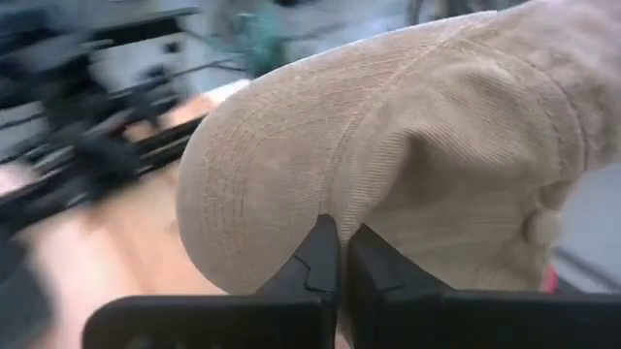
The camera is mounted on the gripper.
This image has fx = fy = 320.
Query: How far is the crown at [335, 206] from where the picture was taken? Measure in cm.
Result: 10.0 cm
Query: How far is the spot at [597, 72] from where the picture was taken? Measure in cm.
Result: 10.0 cm
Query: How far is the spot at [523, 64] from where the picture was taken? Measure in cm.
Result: 10.3 cm
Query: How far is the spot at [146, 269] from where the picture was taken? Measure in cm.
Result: 43.1 cm
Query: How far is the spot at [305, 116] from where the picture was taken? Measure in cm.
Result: 11.8 cm
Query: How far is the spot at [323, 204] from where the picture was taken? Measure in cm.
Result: 10.6 cm
